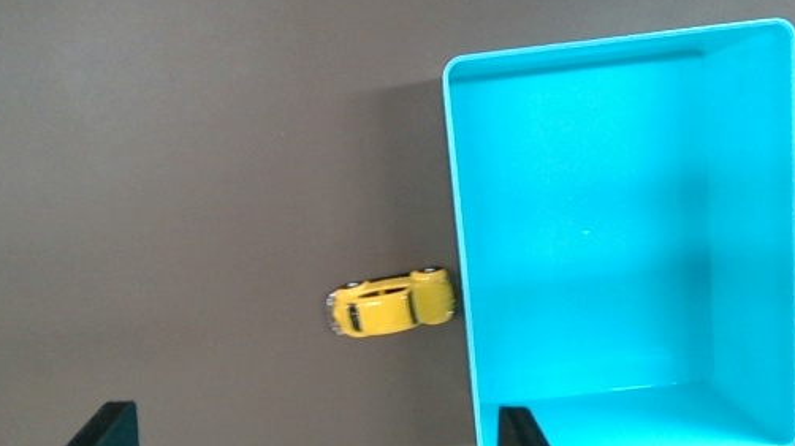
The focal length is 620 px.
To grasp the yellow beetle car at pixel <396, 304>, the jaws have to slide right.
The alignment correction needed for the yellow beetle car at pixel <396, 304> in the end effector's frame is 4.2 centimeters to the right and 7.0 centimeters down.
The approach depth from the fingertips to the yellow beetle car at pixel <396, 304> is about 34.1 centimeters.
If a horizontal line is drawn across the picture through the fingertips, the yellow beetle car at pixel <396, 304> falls above it.
